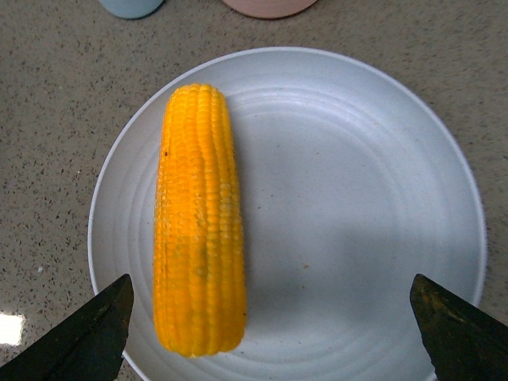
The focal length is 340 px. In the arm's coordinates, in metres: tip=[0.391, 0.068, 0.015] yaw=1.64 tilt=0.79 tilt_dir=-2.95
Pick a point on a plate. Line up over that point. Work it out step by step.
Plate: pixel (360, 194)
Spot straight below the gripper: (271, 290)
Offset right in the image: about 0.055 m
Offset up in the image: about 0.058 m
Image right, in the arm's axes = (cos(yaw), sin(yaw)) = (cos(1.64), sin(1.64)) = (-0.069, 0.998)
Image up, in the arm's axes = (-sin(yaw), cos(yaw)) = (-0.998, -0.069)
Move = offset right * image right + offset up * image up = 0.055 * (-0.069, 0.998) + 0.058 * (-0.998, -0.069) = (-0.062, 0.051) m
New position = tip + move = (0.391, 0.068) + (-0.062, 0.051) = (0.329, 0.119) m
Length of the move = sqrt((-0.062)^2 + 0.051^2) = 0.080 m
Lined up before moving (within 0.02 m)? 0.080 >= 0.02, so no
